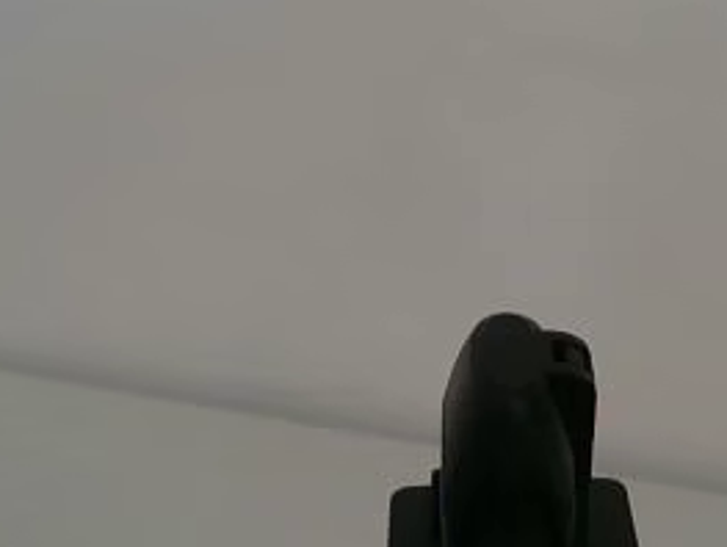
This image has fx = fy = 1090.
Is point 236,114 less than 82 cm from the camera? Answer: Yes
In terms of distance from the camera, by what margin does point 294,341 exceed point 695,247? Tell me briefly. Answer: The gap is 8.2 cm.
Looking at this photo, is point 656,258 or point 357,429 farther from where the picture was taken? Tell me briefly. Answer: My answer is point 357,429.
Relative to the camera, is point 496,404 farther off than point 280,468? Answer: No
